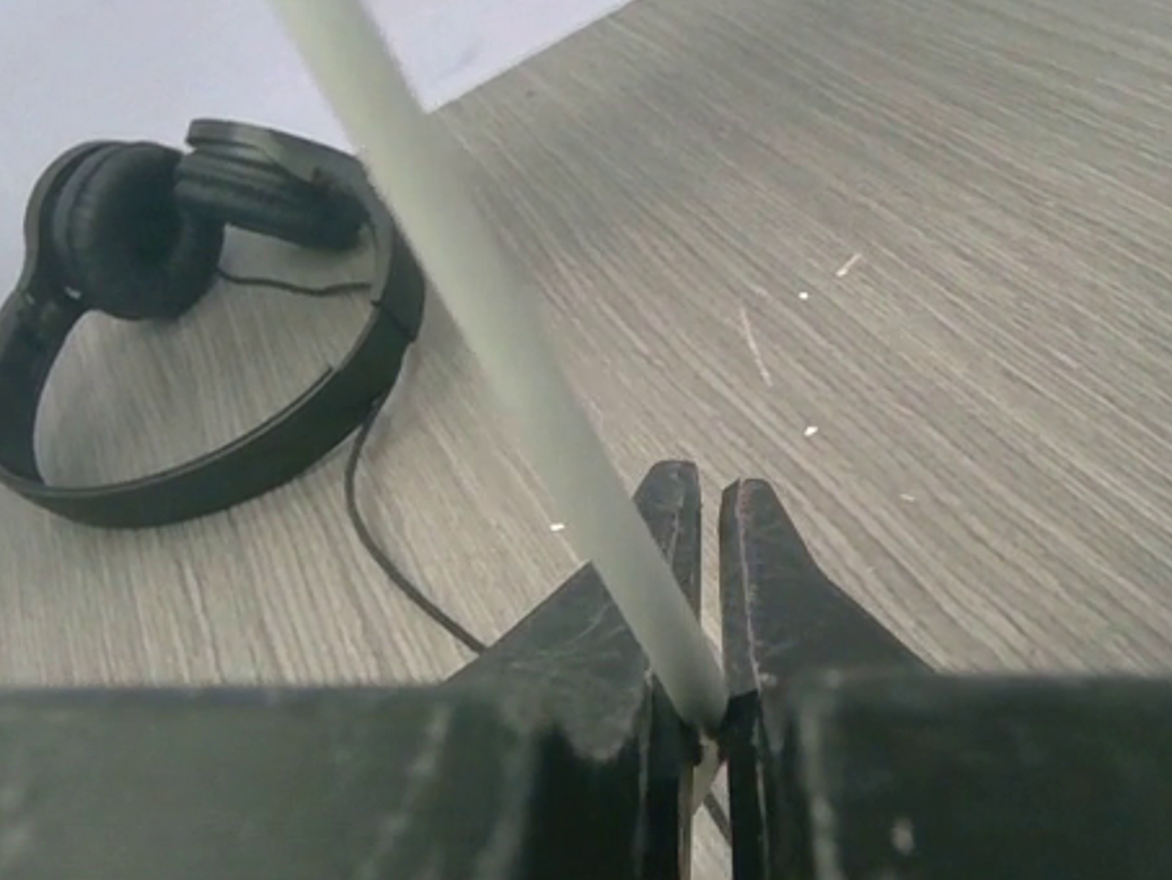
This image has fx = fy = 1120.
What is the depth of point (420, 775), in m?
0.032
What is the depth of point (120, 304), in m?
0.420
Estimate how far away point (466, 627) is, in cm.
28.7
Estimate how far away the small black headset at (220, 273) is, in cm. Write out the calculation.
Physical size ≈ 14.4 cm
Endpoints: (138, 525), (268, 129)
Apparent size = sqrt((268 - 138)^2 + (525 - 129)^2) = 417 px
Depth = focal length * physical size / apparent size = 1120 * 14.4 / 417 = 38.7 cm
